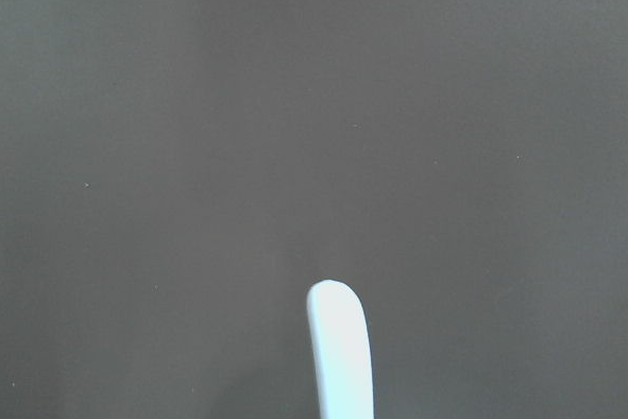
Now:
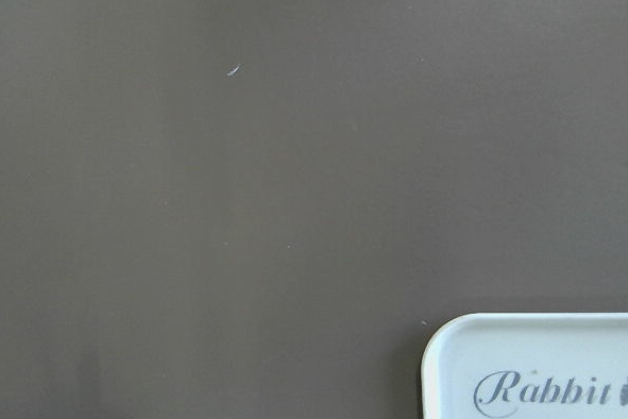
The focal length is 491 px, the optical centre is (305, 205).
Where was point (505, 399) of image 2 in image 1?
out of view
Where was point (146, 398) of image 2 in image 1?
hidden
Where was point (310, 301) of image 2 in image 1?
[555, 217]
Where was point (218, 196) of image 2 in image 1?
[422, 107]
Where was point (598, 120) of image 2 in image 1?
out of view
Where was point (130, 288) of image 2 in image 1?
[321, 226]
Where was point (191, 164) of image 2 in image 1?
[386, 75]
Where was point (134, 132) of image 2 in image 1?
[312, 49]
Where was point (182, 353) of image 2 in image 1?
[392, 294]
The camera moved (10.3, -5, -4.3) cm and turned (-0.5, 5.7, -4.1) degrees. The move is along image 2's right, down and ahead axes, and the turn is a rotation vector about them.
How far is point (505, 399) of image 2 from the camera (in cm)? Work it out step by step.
Match in image 1: out of view, so can't triangulate
Depth by eye ≈ 28.7 cm
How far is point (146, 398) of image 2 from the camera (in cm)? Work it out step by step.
Match in image 1: hidden, so can't triangulate
Depth by eye ≈ 34.5 cm
